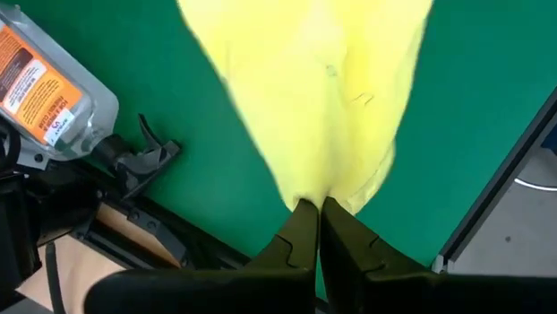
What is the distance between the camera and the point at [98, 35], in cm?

About 30.2 cm

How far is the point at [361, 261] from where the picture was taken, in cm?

About 6.1 cm

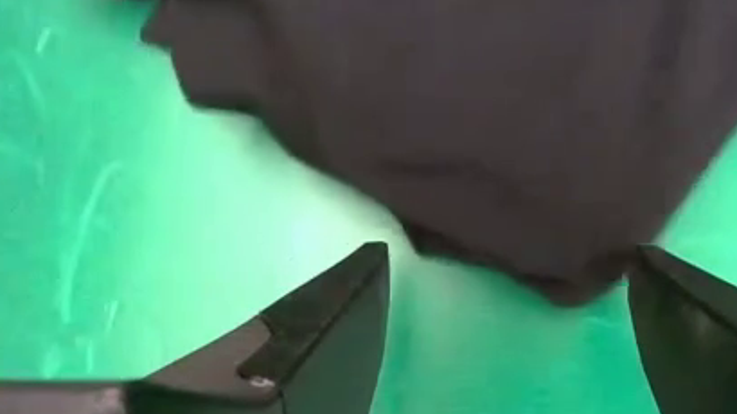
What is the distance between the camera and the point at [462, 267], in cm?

About 12.6 cm

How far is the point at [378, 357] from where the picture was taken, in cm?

About 9.7 cm

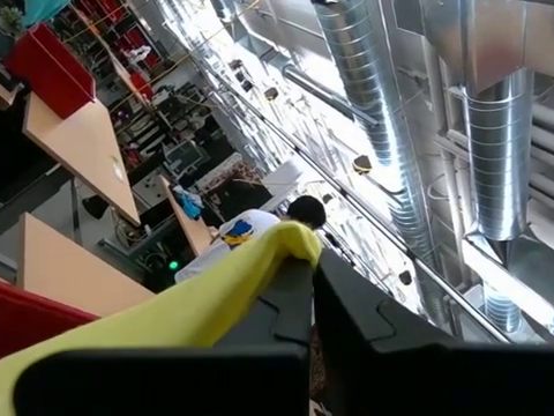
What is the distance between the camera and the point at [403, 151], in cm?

About 389.0 cm

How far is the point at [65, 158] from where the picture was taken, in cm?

About 178.3 cm

